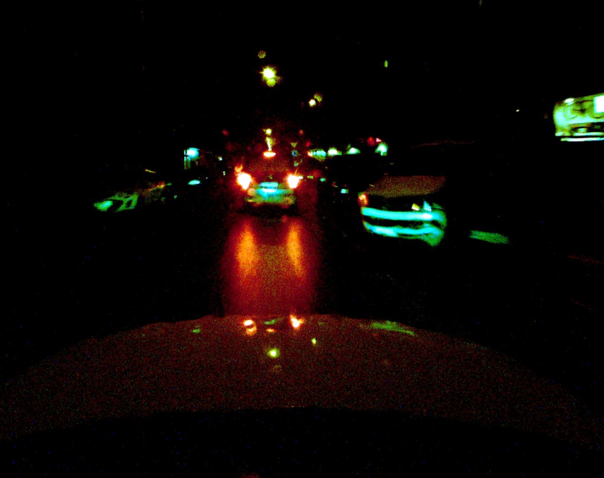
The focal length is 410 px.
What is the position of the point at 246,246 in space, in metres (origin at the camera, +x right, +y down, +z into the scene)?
(-1.07, 0.14, 7.83)

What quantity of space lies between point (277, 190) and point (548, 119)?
12.6 m

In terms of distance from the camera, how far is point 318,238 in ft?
28.0

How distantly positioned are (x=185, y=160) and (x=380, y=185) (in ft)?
105

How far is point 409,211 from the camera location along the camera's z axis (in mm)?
6946

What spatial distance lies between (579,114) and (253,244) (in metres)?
16.3

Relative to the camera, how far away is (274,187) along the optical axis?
1300cm

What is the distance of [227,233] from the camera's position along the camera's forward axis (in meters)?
9.13

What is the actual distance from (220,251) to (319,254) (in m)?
1.86

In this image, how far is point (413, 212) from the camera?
6873mm

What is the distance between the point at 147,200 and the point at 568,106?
17119mm

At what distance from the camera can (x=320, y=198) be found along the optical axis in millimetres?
17862

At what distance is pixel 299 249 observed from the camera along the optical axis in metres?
7.51

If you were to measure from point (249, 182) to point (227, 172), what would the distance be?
89.6 feet

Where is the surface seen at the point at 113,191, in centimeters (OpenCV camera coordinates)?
(-552, -131, 1147)

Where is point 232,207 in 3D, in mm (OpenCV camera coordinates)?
(-2533, -1096, 14670)

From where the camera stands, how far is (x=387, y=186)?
7481mm

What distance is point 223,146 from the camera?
2745 inches
